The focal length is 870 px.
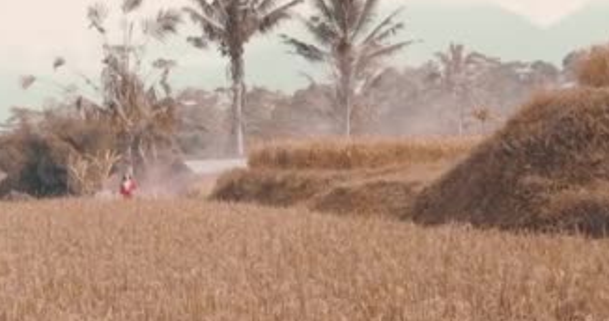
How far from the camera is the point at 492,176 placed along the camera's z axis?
11.5m

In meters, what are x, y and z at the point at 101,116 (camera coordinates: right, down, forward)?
(-7.90, -1.72, 33.31)

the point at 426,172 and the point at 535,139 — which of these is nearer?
the point at 535,139

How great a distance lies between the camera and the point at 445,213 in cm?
1187

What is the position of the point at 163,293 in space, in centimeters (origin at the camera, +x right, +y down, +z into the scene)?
(-101, 96, 615)

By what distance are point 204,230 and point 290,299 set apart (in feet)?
18.2

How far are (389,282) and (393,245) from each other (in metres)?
2.47

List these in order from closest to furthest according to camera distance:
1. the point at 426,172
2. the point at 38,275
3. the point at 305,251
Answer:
the point at 38,275
the point at 305,251
the point at 426,172

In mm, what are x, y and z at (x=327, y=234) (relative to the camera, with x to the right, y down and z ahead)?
(265, 861, 10232)

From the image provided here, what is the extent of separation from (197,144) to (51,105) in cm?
2440

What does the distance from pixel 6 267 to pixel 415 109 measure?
61824 millimetres

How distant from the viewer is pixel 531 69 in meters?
80.3

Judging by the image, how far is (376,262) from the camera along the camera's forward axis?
757 cm

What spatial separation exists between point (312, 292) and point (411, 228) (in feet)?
15.0

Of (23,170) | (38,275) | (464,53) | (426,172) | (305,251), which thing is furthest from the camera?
(464,53)

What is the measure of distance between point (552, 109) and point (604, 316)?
6.49 metres

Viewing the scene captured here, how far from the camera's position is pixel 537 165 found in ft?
36.1

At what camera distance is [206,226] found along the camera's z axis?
38.8 feet

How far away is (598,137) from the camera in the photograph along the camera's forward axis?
10.8 metres

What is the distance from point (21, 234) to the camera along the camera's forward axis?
11315 millimetres

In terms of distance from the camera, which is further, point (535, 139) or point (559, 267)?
point (535, 139)

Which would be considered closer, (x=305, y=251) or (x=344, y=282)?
(x=344, y=282)

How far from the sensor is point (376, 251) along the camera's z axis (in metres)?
8.46
